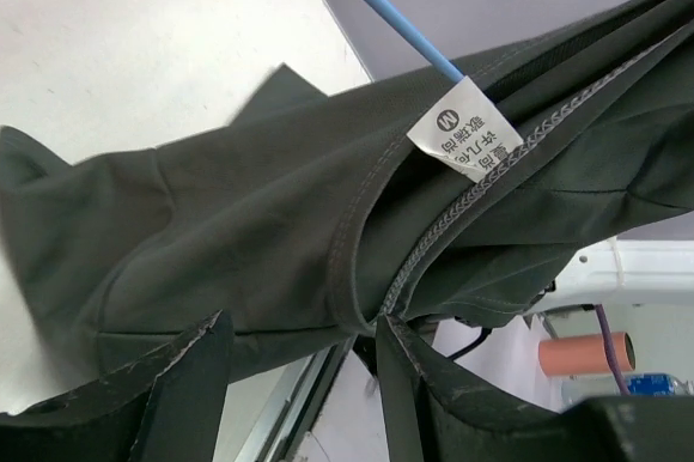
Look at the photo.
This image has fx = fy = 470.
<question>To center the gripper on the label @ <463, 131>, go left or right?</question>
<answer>Right.</answer>
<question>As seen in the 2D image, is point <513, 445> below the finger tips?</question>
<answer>Yes.</answer>
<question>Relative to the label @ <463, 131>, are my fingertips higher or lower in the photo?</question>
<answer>Lower.</answer>
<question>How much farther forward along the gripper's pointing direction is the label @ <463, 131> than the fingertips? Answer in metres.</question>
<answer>0.056 m.</answer>
